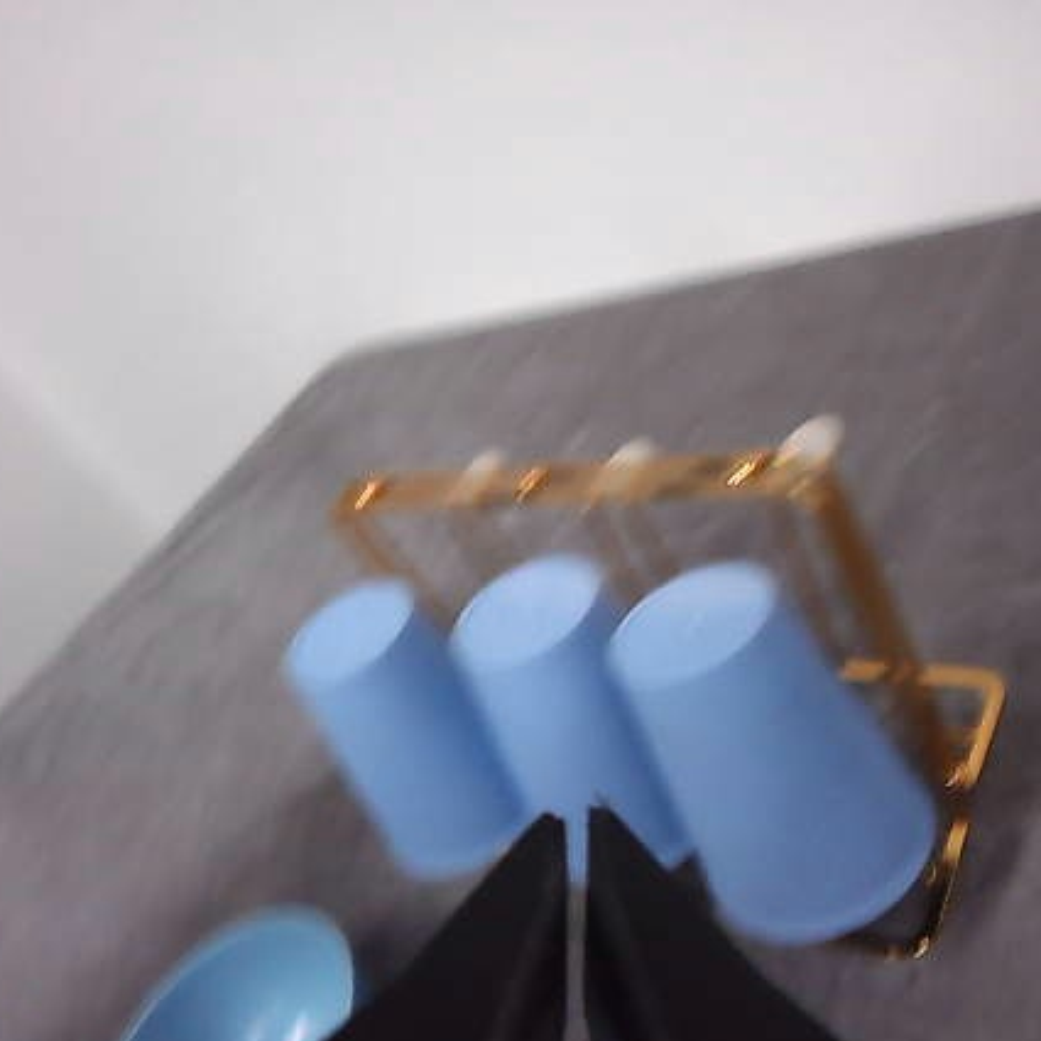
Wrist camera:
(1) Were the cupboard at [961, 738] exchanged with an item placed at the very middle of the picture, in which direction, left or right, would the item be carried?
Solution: Right.
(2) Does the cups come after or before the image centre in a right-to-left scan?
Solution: Before.
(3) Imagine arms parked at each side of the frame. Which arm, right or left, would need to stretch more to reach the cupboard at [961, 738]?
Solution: Left.
